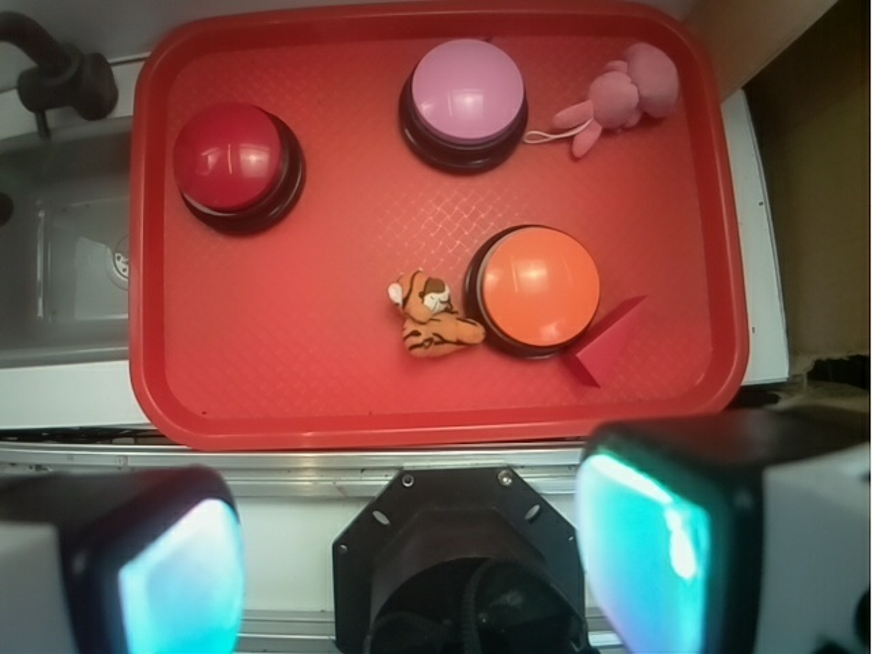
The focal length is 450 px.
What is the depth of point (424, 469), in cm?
27.6
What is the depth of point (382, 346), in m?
0.300
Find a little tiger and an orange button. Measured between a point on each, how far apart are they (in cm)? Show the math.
Little tiger: pixel (438, 330), depth ≈ 27.3 cm
Orange button: pixel (540, 278), depth ≈ 27.0 cm
Gap across the image ≈ 6.9 cm
Depth gap = 27.3 - 27.0 = 0.3 cm
Total distance = √(gap across the image² + depth gap²) = √(6.9² + 0.3²) = 6.9 cm
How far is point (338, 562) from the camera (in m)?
0.264
